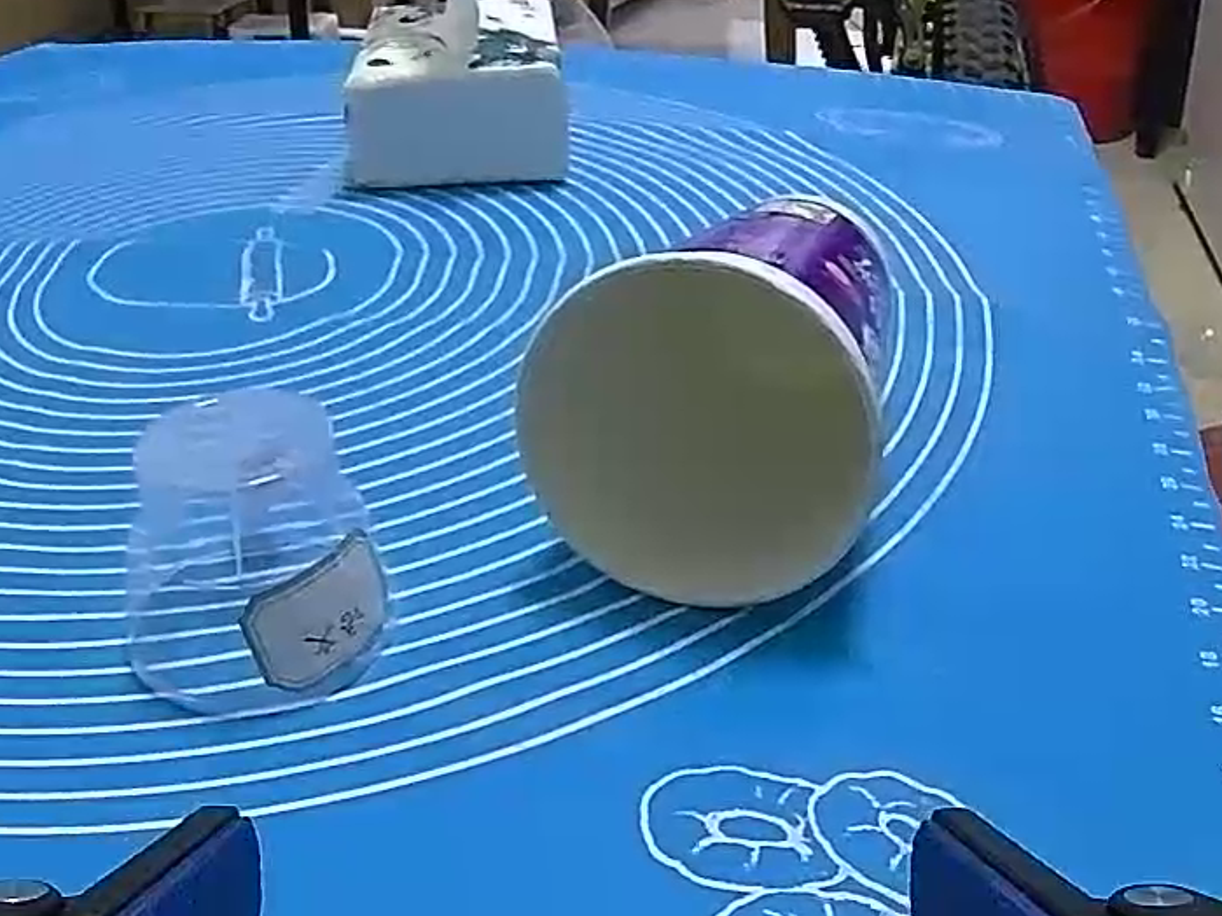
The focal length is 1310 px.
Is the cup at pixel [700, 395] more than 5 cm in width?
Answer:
Yes.
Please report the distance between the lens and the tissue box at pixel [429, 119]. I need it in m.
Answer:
0.506
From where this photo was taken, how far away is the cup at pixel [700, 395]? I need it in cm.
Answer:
27.4
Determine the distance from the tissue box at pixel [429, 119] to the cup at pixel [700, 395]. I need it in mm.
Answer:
284
